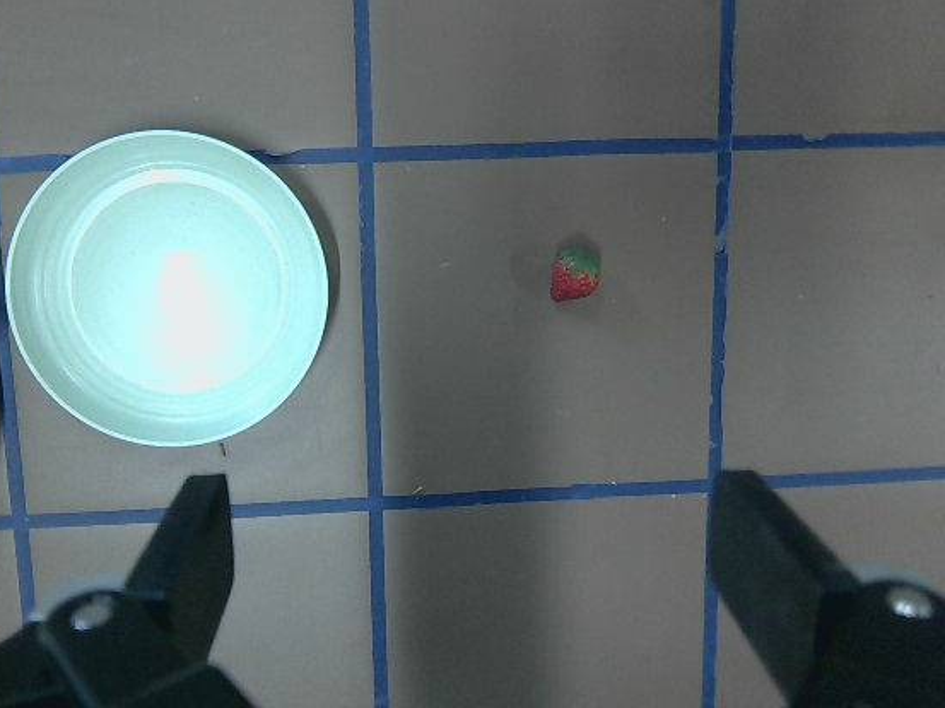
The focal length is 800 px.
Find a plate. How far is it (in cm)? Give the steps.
Position in the image: (164, 276)
Edges: (52, 174), (280, 403)
Apparent size = sqrt((280 - 52)^2 + (403 - 174)^2) = 323 px
True size ≈ 19.6 cm
Distance from the camera = focal length * true size / apparent size = 800 * 19.6 / 323 = 48.5 cm
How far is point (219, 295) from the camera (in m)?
0.514
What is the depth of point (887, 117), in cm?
53.4
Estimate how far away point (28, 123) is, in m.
0.500
